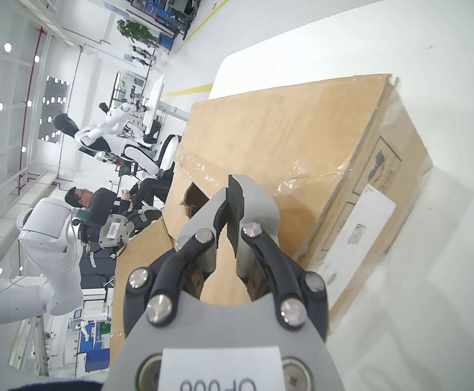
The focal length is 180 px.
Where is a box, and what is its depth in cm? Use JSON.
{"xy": [324, 147], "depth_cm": 11.0}
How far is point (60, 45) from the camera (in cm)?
508.3
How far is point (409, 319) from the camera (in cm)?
15.6
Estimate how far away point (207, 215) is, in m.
0.103
